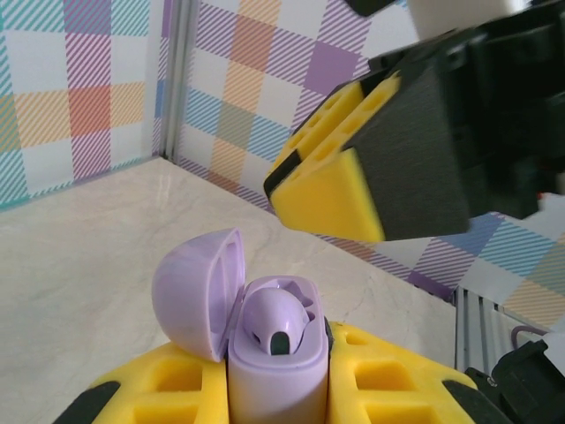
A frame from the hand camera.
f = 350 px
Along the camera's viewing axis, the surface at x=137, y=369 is sixty-four millimetres out.
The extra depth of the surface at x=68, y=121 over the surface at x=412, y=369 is five hundred forty-eight millimetres.
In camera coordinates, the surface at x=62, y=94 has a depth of five hundred eighty-one millimetres.
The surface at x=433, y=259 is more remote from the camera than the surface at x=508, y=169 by five hundred eighty-three millimetres.
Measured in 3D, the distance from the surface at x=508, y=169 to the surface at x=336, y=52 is five hundred ninety-three millimetres.
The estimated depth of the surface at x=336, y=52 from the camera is six hundred thirty-nine millimetres.
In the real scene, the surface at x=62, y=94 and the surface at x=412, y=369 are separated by six hundred eighty-six millimetres, point to point.
